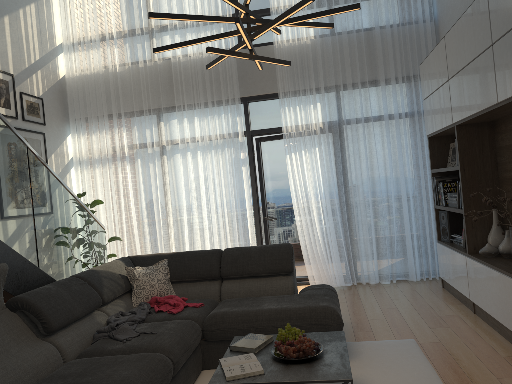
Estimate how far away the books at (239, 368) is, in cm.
234.7
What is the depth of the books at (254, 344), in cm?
266.7
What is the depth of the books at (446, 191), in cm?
455.7
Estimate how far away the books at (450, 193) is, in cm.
462.0
